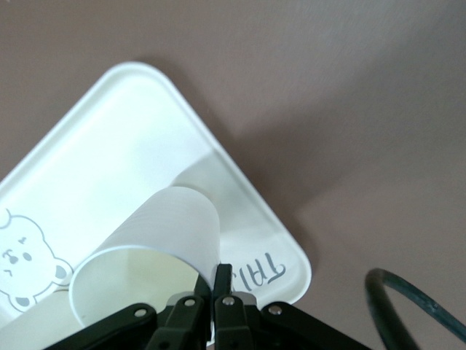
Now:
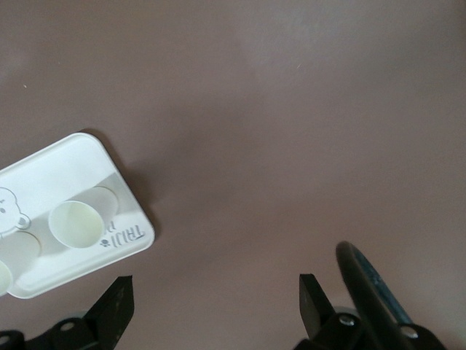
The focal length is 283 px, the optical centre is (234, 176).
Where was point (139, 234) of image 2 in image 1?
[274, 271]
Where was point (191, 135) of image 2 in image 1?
[379, 12]
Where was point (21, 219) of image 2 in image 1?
[58, 268]
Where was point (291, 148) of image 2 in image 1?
out of view
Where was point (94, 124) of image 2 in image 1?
[151, 47]
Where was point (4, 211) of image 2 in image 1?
[30, 258]
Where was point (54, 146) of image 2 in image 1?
[83, 115]
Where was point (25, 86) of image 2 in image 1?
[9, 0]
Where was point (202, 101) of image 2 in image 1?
out of view
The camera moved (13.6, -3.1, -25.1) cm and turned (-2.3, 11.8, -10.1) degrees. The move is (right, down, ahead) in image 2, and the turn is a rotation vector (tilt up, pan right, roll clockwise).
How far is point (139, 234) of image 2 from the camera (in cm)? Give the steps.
Match in image 1: (274, 271)
Lens distortion: small
Without the rotation = (274, 271) rotated by (2.3, -11.8, 10.1) degrees = (200, 259)
Disparity in x = 200 - 139 = 61 px
Pixels from centre = 200 - 234 = -34 px
Depth = (focal length * move right - pixels from centre * move ahead) / disparity = (283 * 13.6 - (-34) * (-25.1)) / 61 = (3848.8 - 853.4) / 61 = 2995.4 / 61 = 49.1 cm
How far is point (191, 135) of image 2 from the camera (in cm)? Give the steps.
Match in image 1: (379, 12)
Lens distortion: small
Without the rotation = (379, 12) rotated by (2.3, -11.8, 10.1) degrees = (339, 33)
Disparity in x = 339 - 191 = 148 px
Pixels from centre = 339 - 234 = 105 px
Depth = (focal length * move right - pixels from centre * move ahead) / disparity = (283 * 13.6 - 105 * (-25.1)) / 148 = (3848.8 - (-2635.5)) / 148 = 6484.3 / 148 = 43.8 cm
